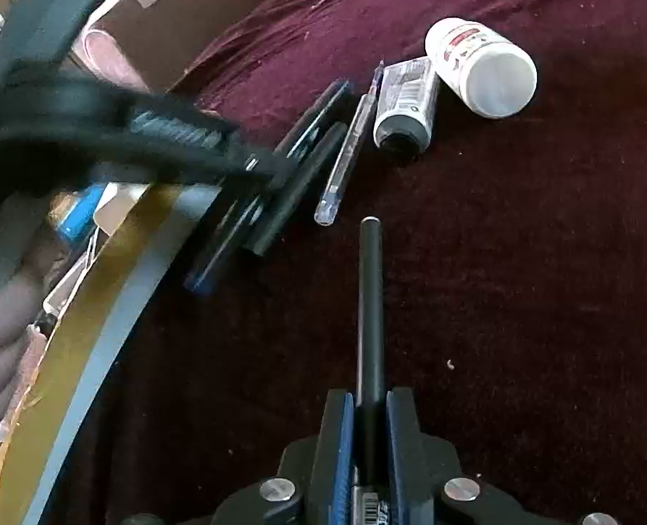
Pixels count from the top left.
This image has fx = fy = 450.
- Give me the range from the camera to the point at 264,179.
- 18.8cm
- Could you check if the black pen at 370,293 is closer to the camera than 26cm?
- yep
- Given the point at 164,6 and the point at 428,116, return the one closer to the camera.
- the point at 428,116
